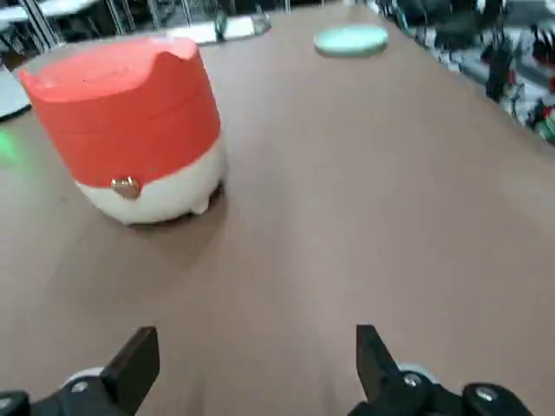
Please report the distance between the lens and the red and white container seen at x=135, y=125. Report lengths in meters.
0.306

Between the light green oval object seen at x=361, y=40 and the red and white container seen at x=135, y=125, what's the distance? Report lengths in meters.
0.683

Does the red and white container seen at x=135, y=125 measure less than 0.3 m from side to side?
Yes.

